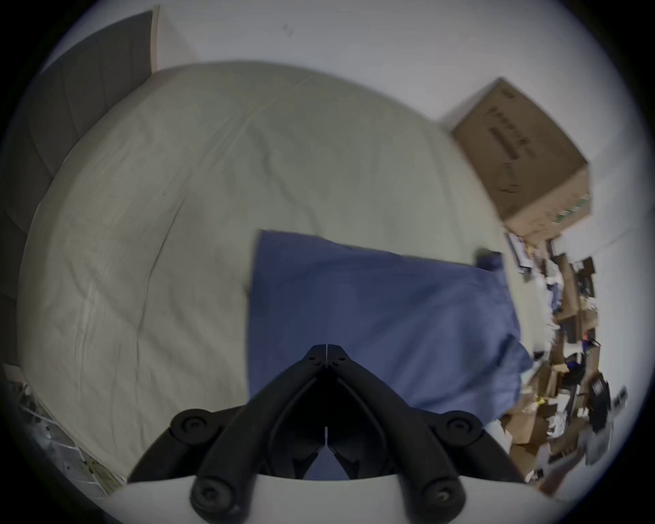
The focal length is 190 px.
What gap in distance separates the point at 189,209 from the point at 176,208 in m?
0.019

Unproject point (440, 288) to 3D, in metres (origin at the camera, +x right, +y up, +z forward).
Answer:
(0.179, -0.040, 0.273)

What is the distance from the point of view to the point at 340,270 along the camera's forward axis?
0.229 meters

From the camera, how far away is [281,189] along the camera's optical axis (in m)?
0.240

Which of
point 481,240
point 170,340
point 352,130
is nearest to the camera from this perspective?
point 170,340

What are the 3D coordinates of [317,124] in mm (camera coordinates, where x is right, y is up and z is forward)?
(-20, 273, 320)

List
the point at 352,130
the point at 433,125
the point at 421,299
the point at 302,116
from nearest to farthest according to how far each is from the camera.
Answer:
the point at 421,299
the point at 302,116
the point at 352,130
the point at 433,125

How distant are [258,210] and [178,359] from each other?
18.9cm

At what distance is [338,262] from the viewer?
0.757ft

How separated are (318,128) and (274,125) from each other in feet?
0.279

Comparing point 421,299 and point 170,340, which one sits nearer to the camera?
point 170,340

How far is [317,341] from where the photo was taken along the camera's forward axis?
0.191 m

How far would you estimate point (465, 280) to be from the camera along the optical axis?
0.303 meters

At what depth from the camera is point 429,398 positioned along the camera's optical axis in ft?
0.674

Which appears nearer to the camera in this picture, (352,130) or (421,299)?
(421,299)

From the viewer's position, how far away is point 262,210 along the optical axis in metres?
0.221

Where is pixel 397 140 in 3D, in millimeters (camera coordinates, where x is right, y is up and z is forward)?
(177, 310, 407)

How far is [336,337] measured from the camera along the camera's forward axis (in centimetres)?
19.8

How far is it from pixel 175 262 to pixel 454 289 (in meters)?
0.401

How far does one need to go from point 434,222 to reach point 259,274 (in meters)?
0.323

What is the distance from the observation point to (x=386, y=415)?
0.048m

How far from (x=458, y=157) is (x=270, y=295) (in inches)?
32.19
